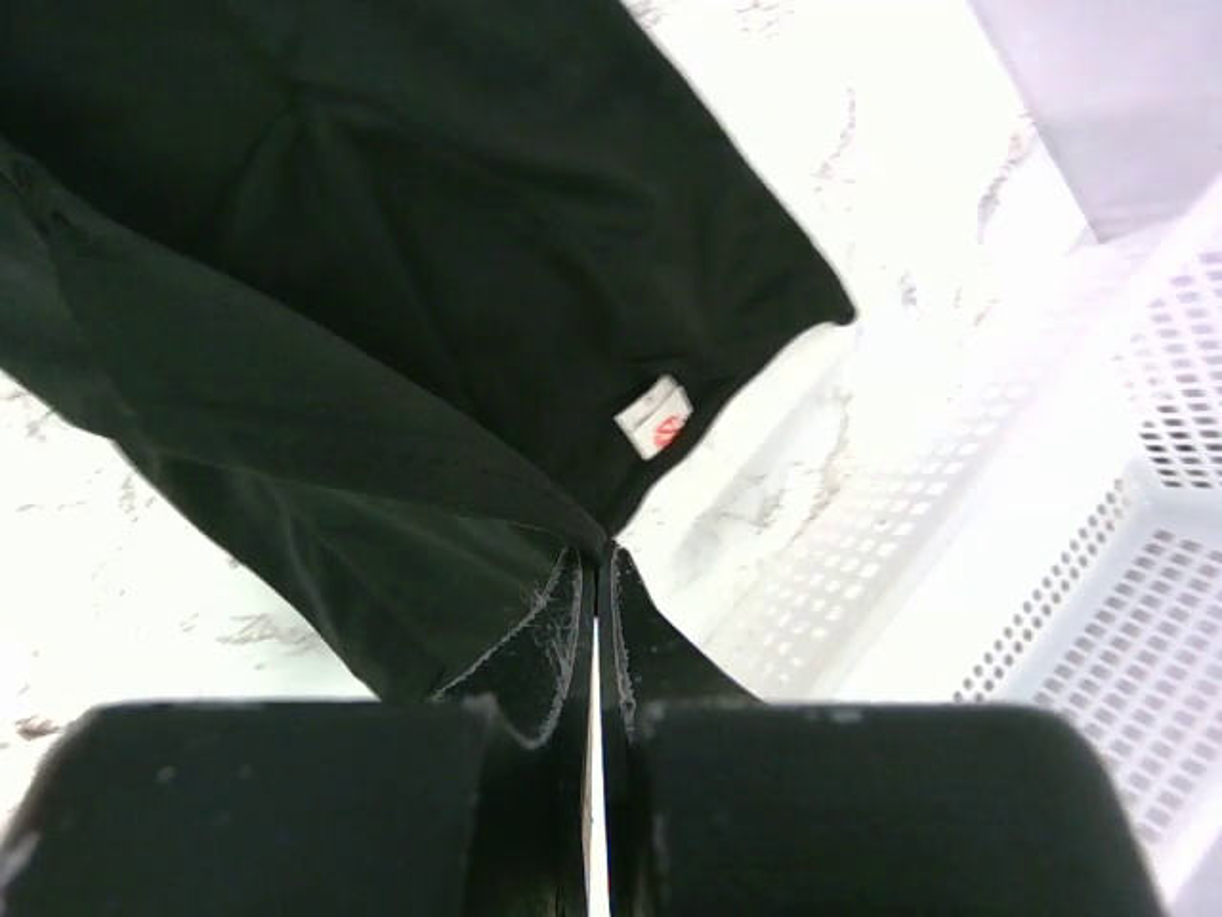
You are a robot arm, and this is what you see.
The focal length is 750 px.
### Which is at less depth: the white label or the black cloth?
The black cloth

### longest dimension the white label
3.2 centimetres

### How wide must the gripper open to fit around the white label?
2.3 centimetres

